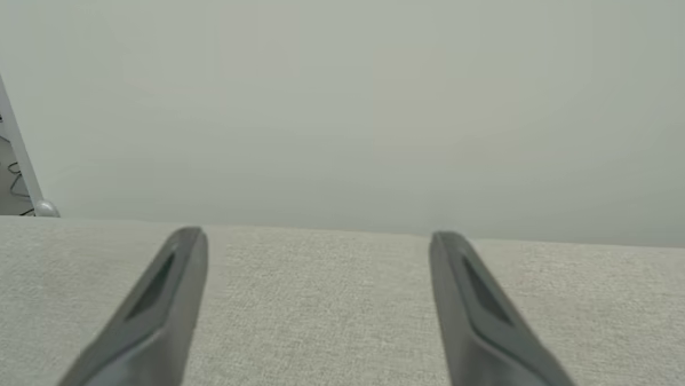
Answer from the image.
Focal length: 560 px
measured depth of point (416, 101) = 61.9 cm
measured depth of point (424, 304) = 36.9 cm
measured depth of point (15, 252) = 46.9 cm
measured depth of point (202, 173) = 74.4 cm
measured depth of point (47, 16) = 70.0 cm
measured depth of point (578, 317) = 35.1 cm
